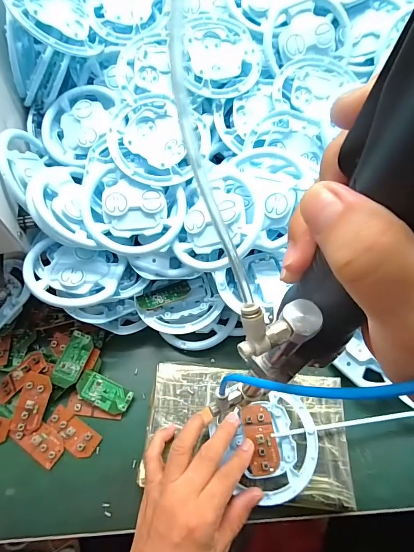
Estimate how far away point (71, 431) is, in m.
0.365
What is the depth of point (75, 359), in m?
0.385
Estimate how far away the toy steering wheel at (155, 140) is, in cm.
37.4
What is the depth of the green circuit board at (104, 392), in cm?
38.2
